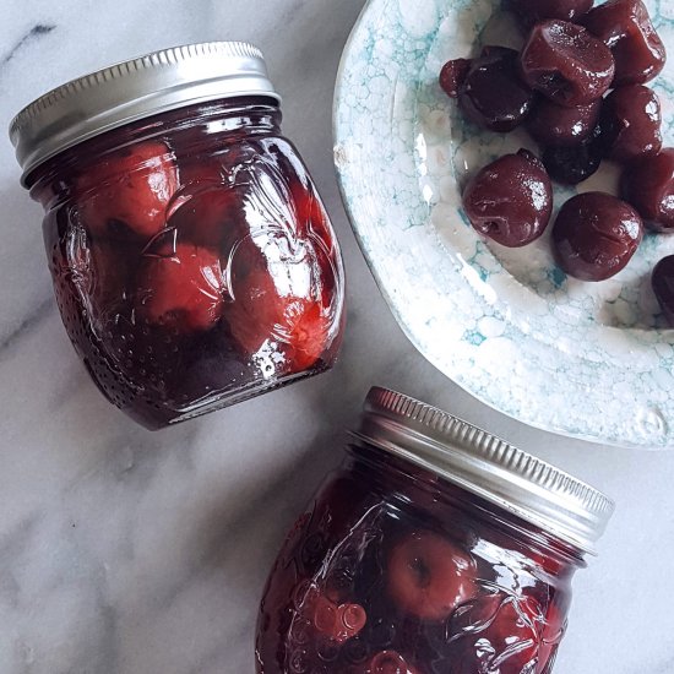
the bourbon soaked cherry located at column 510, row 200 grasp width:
2.5 cm
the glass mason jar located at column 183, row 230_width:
8.9 cm
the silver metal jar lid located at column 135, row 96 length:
6.6 cm
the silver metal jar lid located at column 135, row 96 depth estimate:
32.8 cm
